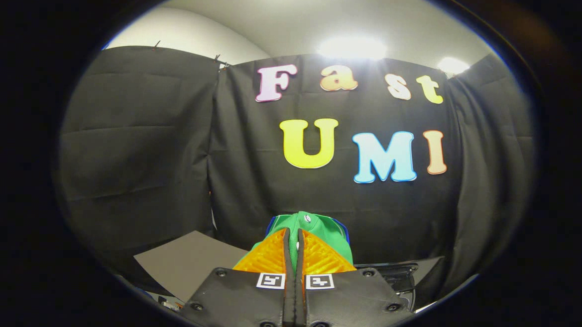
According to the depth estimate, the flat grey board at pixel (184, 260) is 0.292 m from the camera.
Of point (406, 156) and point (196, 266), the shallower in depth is point (196, 266).
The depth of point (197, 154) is 0.863 m.
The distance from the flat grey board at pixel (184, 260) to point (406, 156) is 1.054 m.
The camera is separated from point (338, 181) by 0.827 m.
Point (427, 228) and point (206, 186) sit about 1.417 m from each other.
